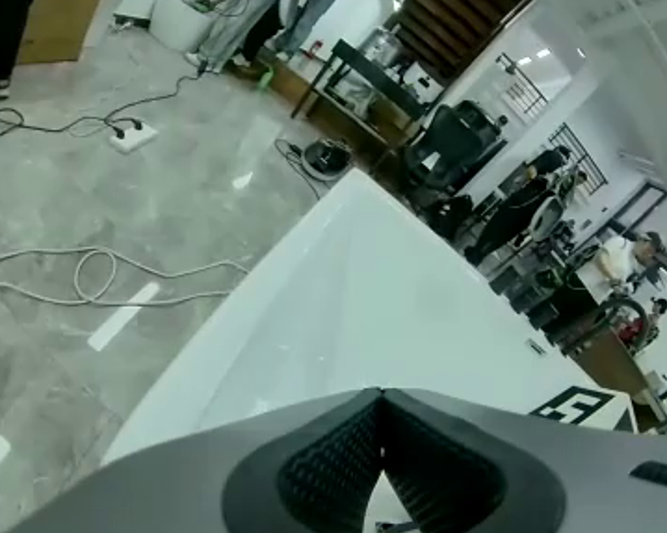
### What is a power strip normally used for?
It is used to supply electricity to several plugged-in devices from one outlet.

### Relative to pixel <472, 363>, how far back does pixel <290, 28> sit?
about 5.0 feet

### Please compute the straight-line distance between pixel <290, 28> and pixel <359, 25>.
about 7.4 feet

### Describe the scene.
The tilted view shows a large white surface below the camera, with a dark gripper at the bottom edge. A glossy grey floor with loose cables lies to the left. Desks, chairs and people are in the cluttered workspace in the background.

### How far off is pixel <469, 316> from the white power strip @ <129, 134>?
about 5.6 feet

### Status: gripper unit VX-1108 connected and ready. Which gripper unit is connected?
Unit VX-1108.

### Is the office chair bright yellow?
No, the office chair is black.

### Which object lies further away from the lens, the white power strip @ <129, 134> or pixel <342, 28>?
pixel <342, 28>

